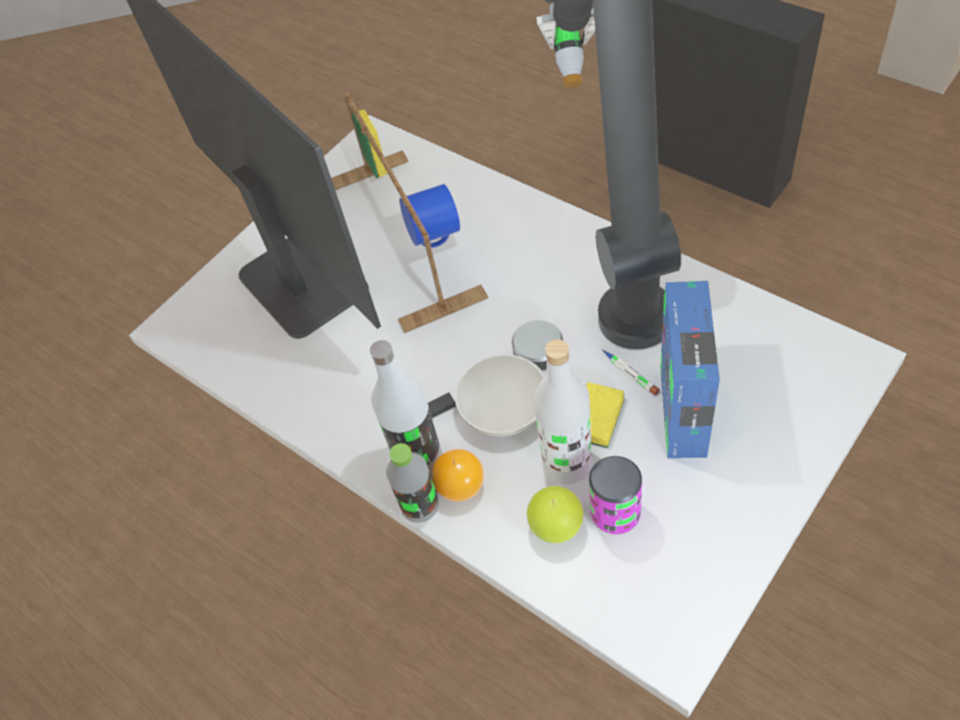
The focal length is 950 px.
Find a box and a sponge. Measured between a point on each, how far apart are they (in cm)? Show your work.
Box: pixel (688, 369), depth: about 127.1 cm
Sponge: pixel (367, 147), depth: about 173.6 cm
Offset in the image plane: about 63.1 cm
Depth offset = 173.6 - 127.1 = 46.5 cm
Straight-line distance = sqrt(offset in the image plane^2 + depth offset^2) = sqrt(63.1^2 + 46.5^2) = 78.4 cm
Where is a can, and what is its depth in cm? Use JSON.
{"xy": [535, 341], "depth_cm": 155.1}
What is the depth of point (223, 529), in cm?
252.2
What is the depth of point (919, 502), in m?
2.336
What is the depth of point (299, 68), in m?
3.620
